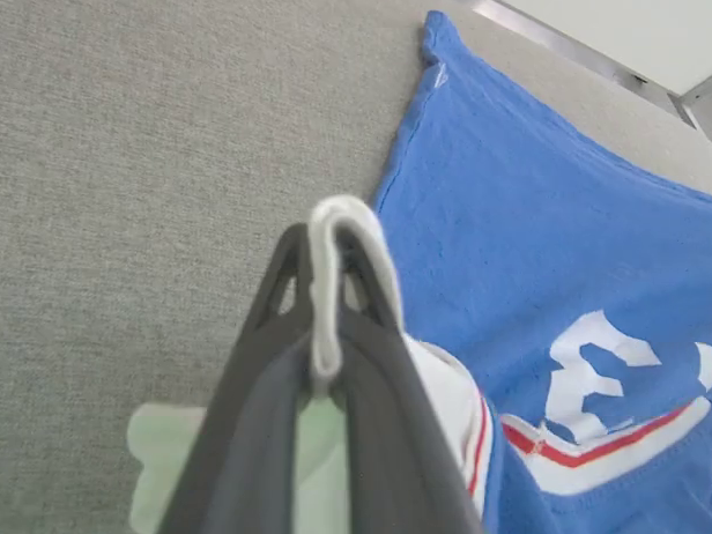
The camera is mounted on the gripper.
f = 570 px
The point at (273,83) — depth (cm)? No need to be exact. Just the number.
24
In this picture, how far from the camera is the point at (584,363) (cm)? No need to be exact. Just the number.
28
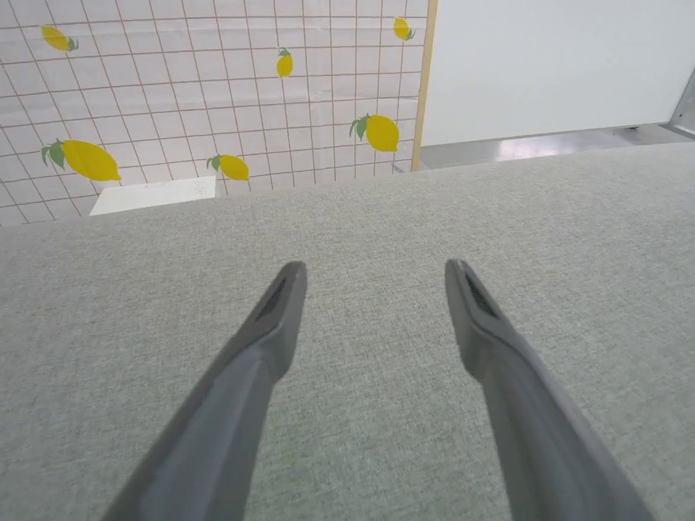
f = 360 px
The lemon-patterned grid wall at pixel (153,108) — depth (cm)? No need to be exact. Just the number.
65
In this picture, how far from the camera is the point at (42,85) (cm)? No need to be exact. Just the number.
58
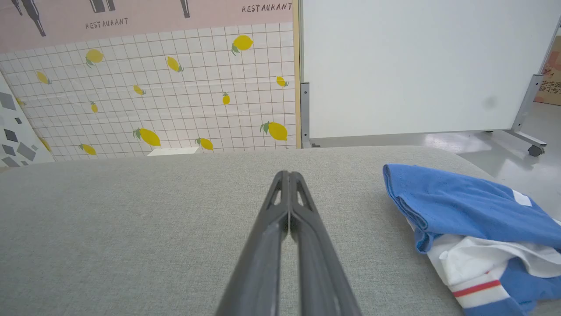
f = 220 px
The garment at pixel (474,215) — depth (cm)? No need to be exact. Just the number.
22
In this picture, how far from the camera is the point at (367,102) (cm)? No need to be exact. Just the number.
106
